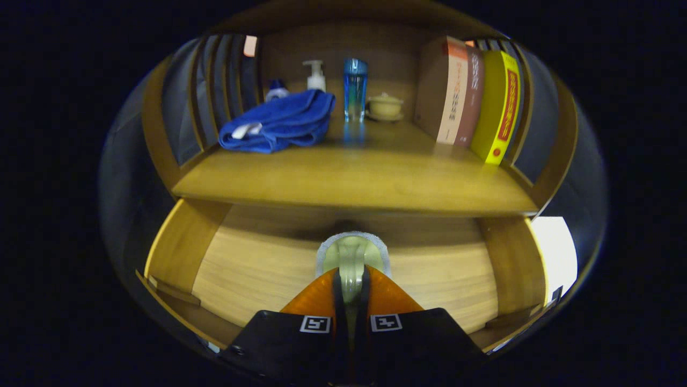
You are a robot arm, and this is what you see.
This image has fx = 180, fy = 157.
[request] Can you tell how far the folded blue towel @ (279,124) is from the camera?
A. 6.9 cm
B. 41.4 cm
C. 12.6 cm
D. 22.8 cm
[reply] D. 22.8 cm
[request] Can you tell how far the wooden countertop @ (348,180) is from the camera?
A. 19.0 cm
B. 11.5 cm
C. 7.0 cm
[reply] A. 19.0 cm
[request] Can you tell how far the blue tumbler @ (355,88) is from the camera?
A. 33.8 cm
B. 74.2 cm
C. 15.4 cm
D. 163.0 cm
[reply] A. 33.8 cm
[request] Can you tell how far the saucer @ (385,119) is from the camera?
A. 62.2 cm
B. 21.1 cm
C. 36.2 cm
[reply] C. 36.2 cm
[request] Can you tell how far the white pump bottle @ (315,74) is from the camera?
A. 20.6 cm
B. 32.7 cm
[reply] B. 32.7 cm
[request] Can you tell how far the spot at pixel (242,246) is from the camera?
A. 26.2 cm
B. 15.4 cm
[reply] A. 26.2 cm
